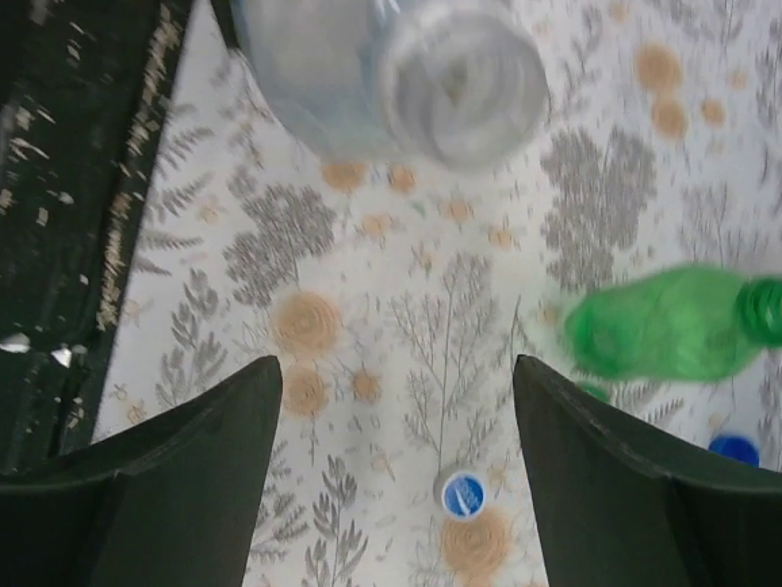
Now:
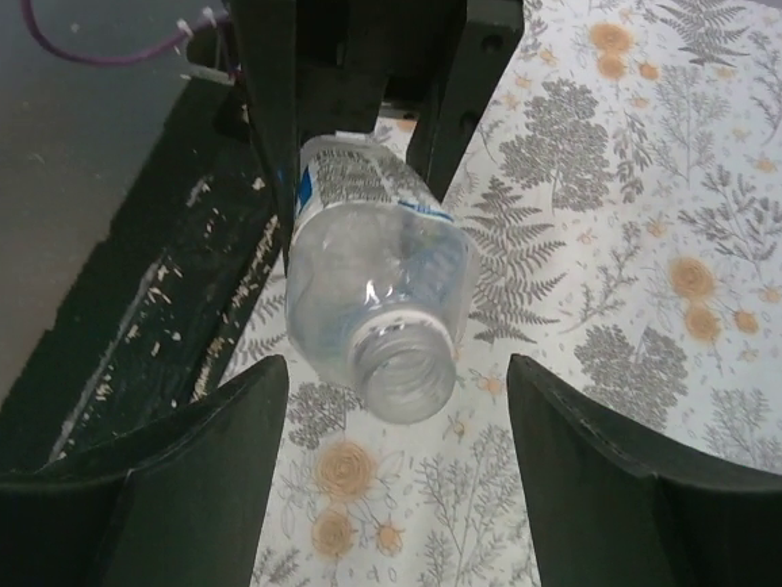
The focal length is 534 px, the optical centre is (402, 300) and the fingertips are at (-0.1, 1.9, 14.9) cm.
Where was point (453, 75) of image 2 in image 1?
out of view
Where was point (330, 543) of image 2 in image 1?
[303, 401]
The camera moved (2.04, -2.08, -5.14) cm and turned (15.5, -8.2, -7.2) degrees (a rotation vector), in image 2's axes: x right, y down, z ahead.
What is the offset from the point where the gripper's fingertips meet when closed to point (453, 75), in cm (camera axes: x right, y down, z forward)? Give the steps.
In image 1: out of view, so can't triangulate
Depth ≈ 19.7 cm
Right of the camera = (x - centre x) · depth / focal length = (453 - 402) · 19.7 / 534 = 1.9 cm
Down from the camera = (y - centre y) · depth / focal length = (75 - 300) · 19.7 / 534 = -8.3 cm
Offset = (right, down, depth) - fingertips = (1.9, -8.3, 19.7) - (-0.1, 1.9, 14.9) = (2.0, -10.2, 4.8) cm
Between the fingers? no
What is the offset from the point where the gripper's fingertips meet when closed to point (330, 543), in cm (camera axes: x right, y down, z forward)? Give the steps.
In image 1: (303, 401)
Lens distortion: small
Without the rotation = (303, 401) rotated by (-15.5, 8.2, 7.2) degrees = (353, 549)
Parallax in x = 353 - 330 = 23 px
Pixels from centre = 353 - 402 = -49 px
Depth = (focal length · move right - pixels from centre · move ahead) / parallax = (534 · 2.04 - (-49) · (-5.14)) / 23 = (1089.36 - 251.86) / 23 = 837.5 / 23 = 36.4 cm
Right of the camera = (x - centre x) · depth / focal length = (330 - 402) · 36.4 / 534 = -4.9 cm
Down from the camera = (y - centre y) · depth / focal length = (543 - 300) · 36.4 / 534 = 16.6 cm
Offset = (right, down, depth) - fingertips = (-4.9, 16.6, 36.4) - (-0.1, 1.9, 14.9) = (-4.8, 14.7, 21.5) cm
Between the fingers? no
